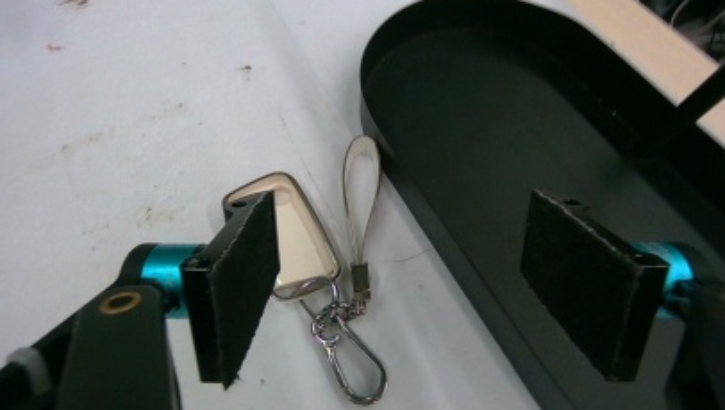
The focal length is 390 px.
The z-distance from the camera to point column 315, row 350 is 0.18 meters.
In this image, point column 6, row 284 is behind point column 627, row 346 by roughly 0.12 meters.
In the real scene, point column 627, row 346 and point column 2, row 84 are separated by 0.35 meters, point to point.
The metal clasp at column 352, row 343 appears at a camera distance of 0.18 meters.
